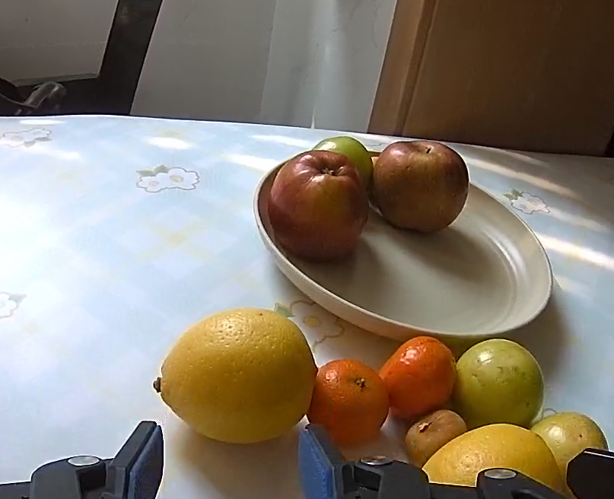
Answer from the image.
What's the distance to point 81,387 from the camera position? Approximately 239mm.
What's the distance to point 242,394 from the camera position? Approximately 206mm.
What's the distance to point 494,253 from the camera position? Approximately 388mm.
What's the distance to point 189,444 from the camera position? Approximately 229mm.
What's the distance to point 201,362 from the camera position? Approximately 209mm.
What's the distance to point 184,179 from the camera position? Approximately 404mm.
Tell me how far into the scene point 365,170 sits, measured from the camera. Approximately 379mm.
